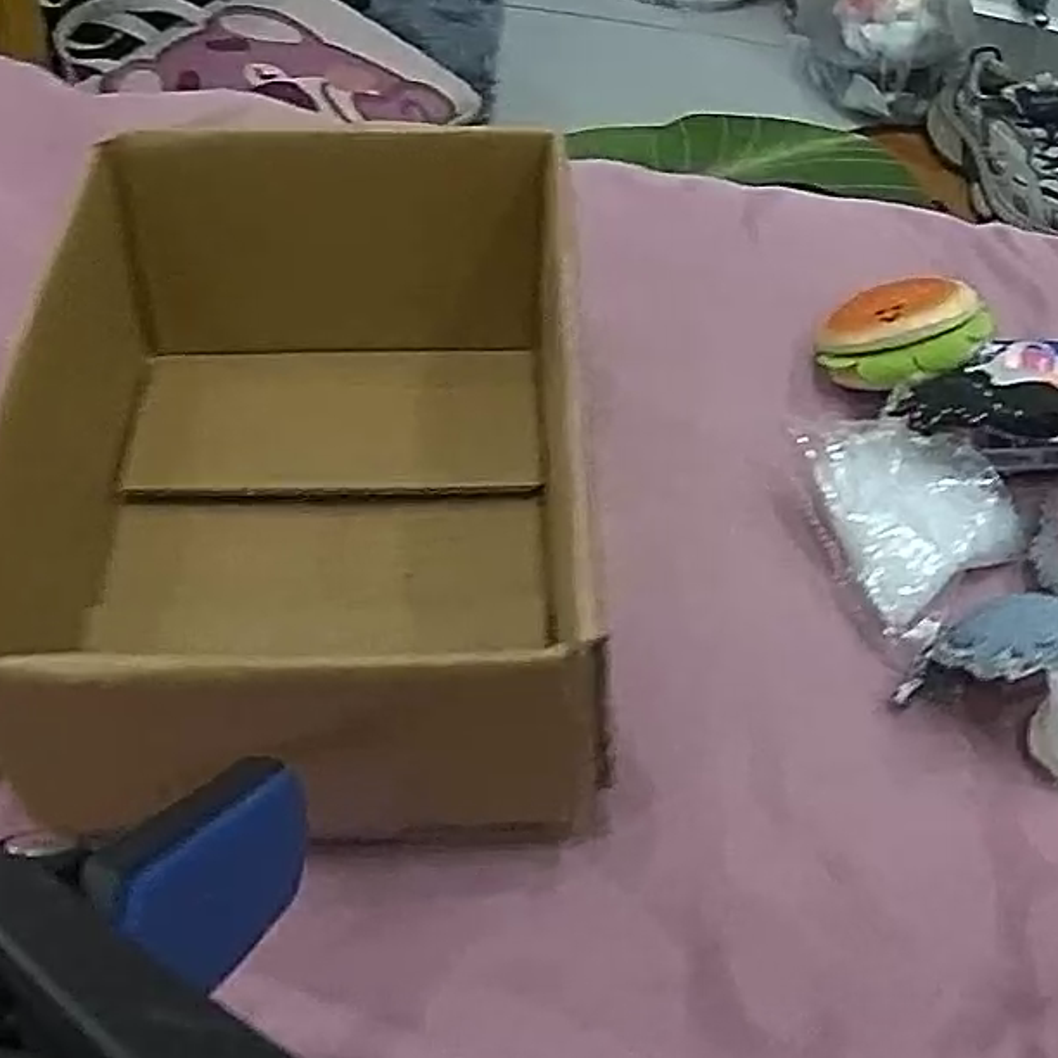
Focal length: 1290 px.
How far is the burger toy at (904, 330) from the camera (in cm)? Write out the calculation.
Physical size ≈ 5.9 cm
Opposite edges: (816, 357), (984, 306)
Apparent size = √((984 − 816)² + (357 − 306)²) = 176 px
Depth = focal length × physical size / apparent size = 1290 × 5.9 / 176 = 43.2 cm
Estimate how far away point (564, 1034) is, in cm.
28.3
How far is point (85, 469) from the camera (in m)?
0.332
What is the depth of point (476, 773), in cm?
27.1
